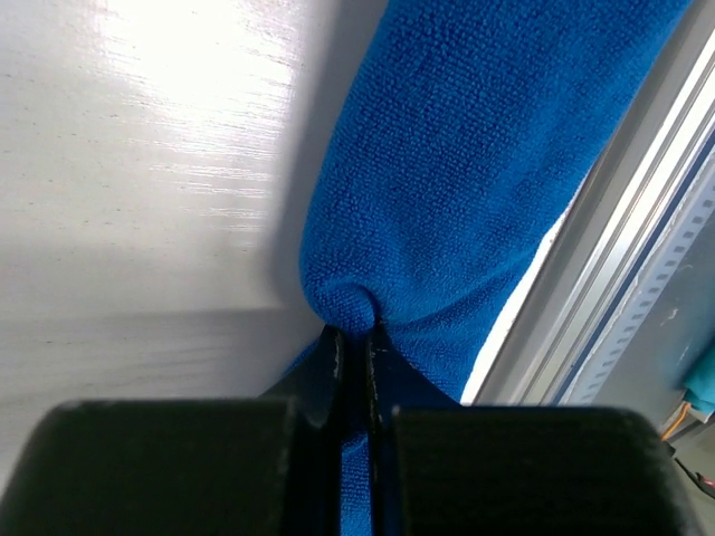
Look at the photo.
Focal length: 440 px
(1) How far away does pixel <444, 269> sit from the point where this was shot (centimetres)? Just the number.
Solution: 12.7
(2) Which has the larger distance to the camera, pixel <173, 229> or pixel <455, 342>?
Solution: pixel <455, 342>
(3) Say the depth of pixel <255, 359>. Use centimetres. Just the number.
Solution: 13.7
